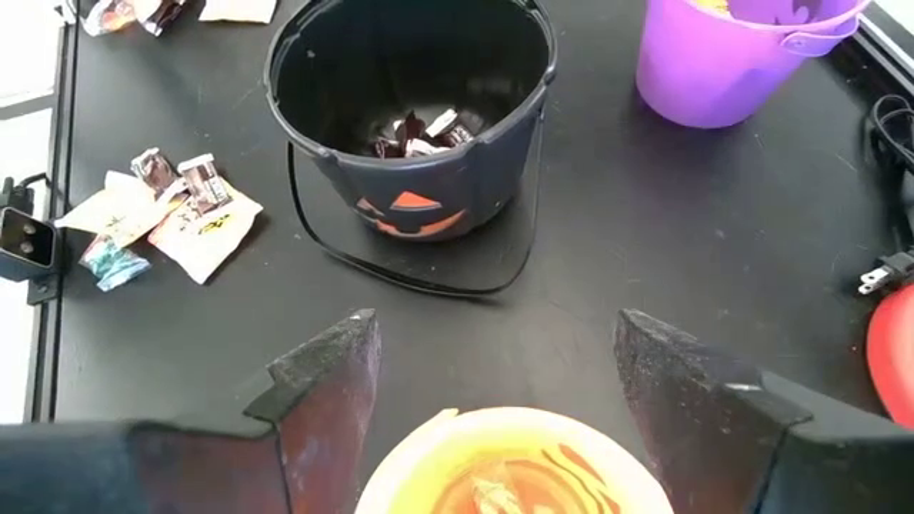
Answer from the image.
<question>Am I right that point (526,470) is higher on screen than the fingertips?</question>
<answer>No.</answer>
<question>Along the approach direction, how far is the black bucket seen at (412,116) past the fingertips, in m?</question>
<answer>Something like 0.322 m.</answer>
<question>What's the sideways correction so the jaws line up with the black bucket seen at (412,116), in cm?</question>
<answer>Estimate: 4.8 cm left.</answer>
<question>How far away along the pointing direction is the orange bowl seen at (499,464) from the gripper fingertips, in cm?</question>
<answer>Roughly 12.9 cm ahead of the tips.</answer>
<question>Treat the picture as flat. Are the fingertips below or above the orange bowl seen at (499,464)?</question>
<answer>The fingertips appear above the orange bowl seen at (499,464) in the picture.</answer>
